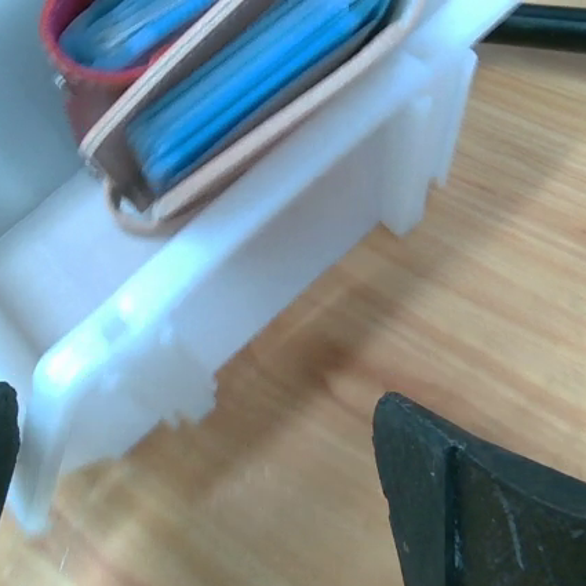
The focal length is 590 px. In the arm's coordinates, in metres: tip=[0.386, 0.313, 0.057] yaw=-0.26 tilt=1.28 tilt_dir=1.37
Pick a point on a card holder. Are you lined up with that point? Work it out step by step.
Card holder: pixel (214, 102)
Spot straight below the gripper: (195, 399)
Offset right in the image ≈ 0.017 m
Offset up in the image ≈ 0.045 m
Image right, in the arm's axes = (cos(yaw), sin(yaw)) = (cos(-0.26), sin(-0.26)) = (0.966, -0.257)
Image up, in the arm's axes = (-sin(yaw), cos(yaw)) = (0.257, 0.966)
Move = offset right × image right + offset up × image up = 0.017 × (0.966, -0.257) + 0.045 × (0.257, 0.966) = (0.028, 0.039) m
Goal = tip + move = (0.386, 0.313) + (0.028, 0.039) = (0.414, 0.352) m
Length of the move = √(0.028² + 0.039²) = 0.048 m
Lined up (within 0.02 m)? 0.048 ≥ 0.02, so no
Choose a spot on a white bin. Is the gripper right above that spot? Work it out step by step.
White bin: pixel (59, 306)
Spot straight below the gripper: (195, 399)
Offset right in the image ≈ -0.059 m
Offset up in the image ≈ 0.048 m
Image right, in the arm's axes = (cos(yaw), sin(yaw)) = (cos(-0.26), sin(-0.26)) = (0.966, -0.257)
Image up, in the arm's axes = (-sin(yaw), cos(yaw)) = (0.257, 0.966)
Move = offset right × image right + offset up × image up = -0.059 × (0.966, -0.257) + 0.048 × (0.257, 0.966) = (-0.045, 0.062) m
Goal = tip + move = (0.386, 0.313) + (-0.045, 0.062) = (0.341, 0.375) m
Length of the move = √((-0.045)² + 0.062²) = 0.077 m
Lined up (within 0.02 m)? 0.077 ≥ 0.02, so no
